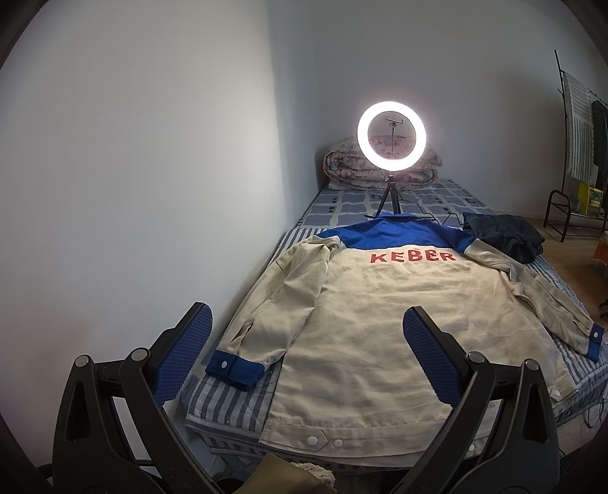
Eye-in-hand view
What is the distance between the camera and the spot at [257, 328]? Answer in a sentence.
The depth is 43.3 cm.

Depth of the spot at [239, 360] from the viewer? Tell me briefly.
Estimated at 36.5 cm.

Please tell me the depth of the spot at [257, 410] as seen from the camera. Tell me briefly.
Looks like 29.1 cm.

